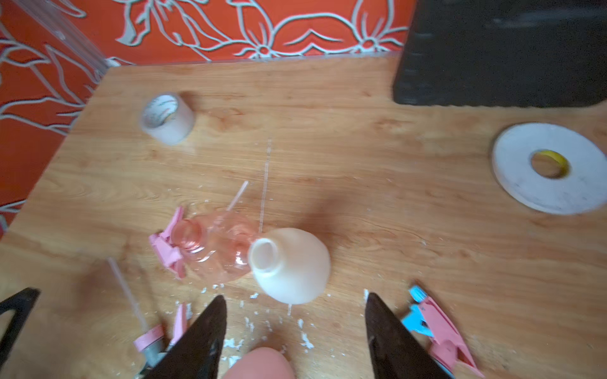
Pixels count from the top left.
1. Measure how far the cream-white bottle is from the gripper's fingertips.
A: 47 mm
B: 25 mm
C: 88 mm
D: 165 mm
C
